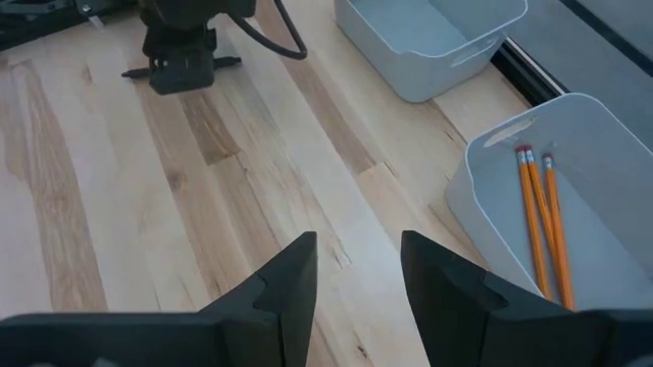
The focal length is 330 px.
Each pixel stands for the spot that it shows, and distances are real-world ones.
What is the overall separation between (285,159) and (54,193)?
0.809ft

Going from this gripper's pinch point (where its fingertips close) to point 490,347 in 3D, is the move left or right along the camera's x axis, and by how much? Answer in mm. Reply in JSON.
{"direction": "right", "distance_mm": 18}

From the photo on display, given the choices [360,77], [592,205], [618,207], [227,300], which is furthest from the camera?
[360,77]

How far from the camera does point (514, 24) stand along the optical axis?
33.2 cm

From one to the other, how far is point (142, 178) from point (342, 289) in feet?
0.786

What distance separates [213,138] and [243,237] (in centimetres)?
12.1

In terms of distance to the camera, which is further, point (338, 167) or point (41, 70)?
point (41, 70)

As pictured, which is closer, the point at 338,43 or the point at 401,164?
the point at 401,164

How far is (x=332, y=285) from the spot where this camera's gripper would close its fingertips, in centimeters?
20.9

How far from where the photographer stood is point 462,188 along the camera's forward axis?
286 mm

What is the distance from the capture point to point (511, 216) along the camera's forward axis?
0.326m

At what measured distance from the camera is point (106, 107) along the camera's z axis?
0.388m

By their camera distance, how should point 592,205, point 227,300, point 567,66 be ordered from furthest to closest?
point 567,66 → point 592,205 → point 227,300

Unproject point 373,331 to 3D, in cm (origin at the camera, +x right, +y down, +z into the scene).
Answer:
(4.0, 12.8, 28.8)

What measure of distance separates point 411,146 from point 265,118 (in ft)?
0.546

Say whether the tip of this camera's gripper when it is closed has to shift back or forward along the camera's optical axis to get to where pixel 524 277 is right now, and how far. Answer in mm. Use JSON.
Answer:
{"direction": "forward", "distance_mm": 145}

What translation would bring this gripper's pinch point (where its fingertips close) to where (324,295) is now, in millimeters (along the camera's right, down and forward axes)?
(-14, 82, 192)

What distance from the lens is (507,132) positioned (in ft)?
1.104

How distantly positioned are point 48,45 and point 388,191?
18.80 inches

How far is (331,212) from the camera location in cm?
33.2

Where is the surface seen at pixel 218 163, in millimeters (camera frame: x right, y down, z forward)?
(-118, -24, 356)

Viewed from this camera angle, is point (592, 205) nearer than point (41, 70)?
Yes

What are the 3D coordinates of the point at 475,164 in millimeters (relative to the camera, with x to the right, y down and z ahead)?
(149, -21, 332)

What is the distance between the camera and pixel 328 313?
11.60 inches

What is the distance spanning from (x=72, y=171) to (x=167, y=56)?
178 millimetres

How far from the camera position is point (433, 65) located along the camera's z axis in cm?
31.8

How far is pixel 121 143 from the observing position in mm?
369
